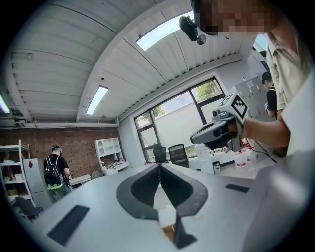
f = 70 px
I want to know how far point column 115, row 72 is from the camera. (in metres) Use a full sentence.
Point column 115, row 72 has a depth from the camera of 1.27 meters.
How much distance separates the camera from point column 207, row 96 (metres)? Use a full sentence.
The image puts point column 207, row 96 at a depth of 2.04 meters.
depth check: point column 100, row 109 vs point column 129, row 74, which is farther
Use a full sentence.
Of point column 100, row 109 and point column 129, row 74, the more remote from the camera is point column 100, row 109.
How far is point column 143, row 122 beyond point column 132, row 71 as seen from the camera (metres)? Use a full sentence.
The extra depth of point column 143, row 122 over point column 132, row 71 is 1.86 meters.
